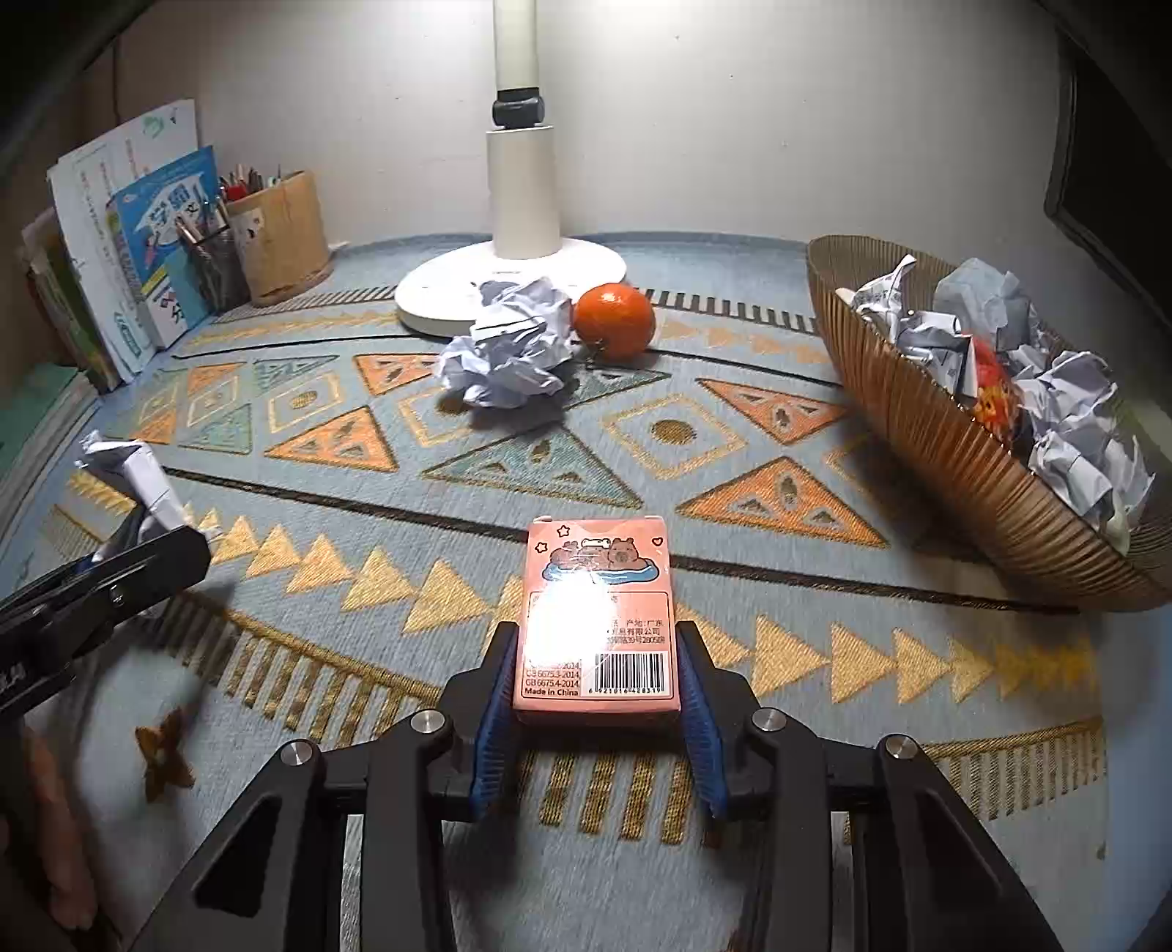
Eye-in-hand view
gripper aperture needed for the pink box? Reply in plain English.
Roughly 3.9 cm.
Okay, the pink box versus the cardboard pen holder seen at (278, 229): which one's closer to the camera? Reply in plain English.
Closer: the pink box
